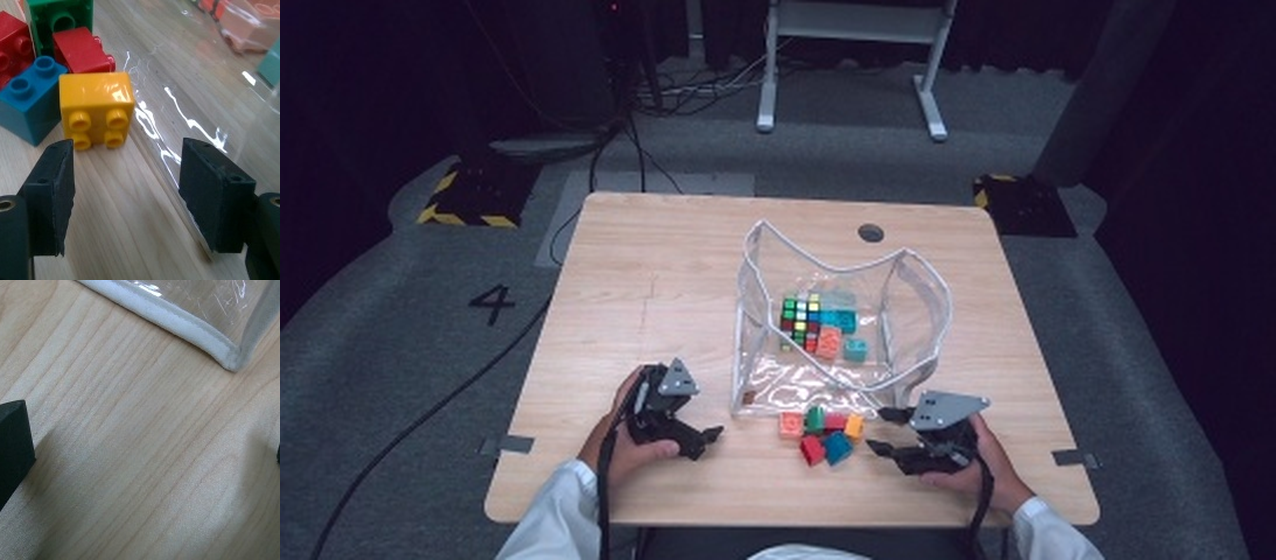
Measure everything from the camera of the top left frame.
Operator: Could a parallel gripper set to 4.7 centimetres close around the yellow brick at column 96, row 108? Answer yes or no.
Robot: Yes.
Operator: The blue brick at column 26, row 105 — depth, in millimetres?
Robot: 108 millimetres.
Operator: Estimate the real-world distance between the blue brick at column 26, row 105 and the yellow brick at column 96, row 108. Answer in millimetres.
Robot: 30 millimetres.
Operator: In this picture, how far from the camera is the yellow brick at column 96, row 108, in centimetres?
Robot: 11 centimetres.
